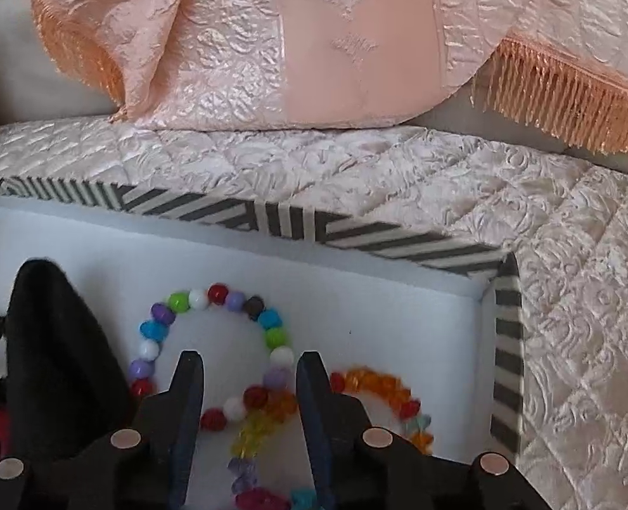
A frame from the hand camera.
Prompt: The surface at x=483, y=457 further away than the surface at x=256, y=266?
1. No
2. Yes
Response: 1

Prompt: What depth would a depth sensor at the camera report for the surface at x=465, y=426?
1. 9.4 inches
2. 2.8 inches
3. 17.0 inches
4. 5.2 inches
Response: 4

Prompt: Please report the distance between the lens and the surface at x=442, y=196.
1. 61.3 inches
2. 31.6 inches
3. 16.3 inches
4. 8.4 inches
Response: 4

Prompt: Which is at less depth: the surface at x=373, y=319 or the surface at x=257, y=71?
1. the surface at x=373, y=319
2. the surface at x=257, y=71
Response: 1

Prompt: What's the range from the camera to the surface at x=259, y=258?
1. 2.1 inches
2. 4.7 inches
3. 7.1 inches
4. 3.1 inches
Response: 3

